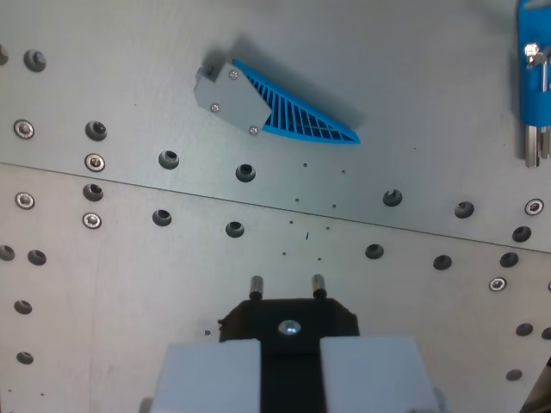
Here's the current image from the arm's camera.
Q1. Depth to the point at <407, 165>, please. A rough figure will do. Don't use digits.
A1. forty-seven centimetres

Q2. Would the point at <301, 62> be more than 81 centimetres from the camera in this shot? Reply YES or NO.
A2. NO

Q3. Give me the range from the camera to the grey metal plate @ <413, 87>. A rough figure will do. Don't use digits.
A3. forty-four centimetres

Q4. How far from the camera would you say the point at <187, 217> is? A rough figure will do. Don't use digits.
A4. fifty centimetres

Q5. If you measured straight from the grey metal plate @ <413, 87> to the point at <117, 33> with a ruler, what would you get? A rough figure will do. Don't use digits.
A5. twenty-four centimetres

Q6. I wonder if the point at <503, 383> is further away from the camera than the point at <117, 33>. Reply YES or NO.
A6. YES

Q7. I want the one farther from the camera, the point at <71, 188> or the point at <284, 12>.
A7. the point at <71, 188>

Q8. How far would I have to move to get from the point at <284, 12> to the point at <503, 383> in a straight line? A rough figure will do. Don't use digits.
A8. forty-seven centimetres

